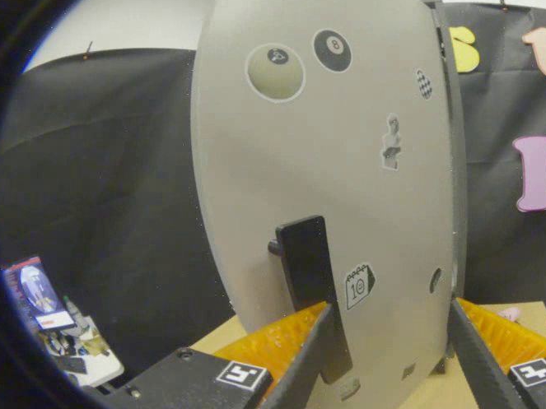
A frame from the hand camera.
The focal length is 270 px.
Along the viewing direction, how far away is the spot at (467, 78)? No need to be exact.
26 in
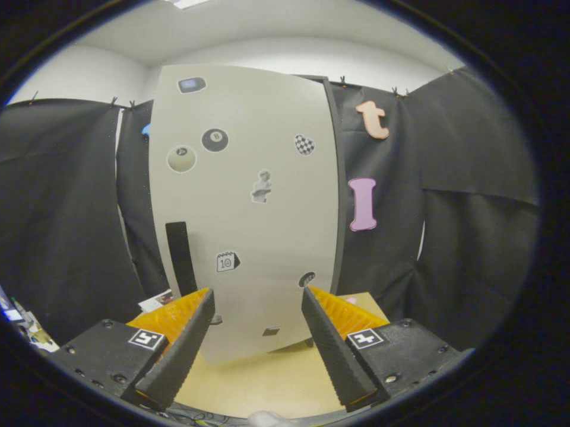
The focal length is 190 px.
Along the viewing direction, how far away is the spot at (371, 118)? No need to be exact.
34 in
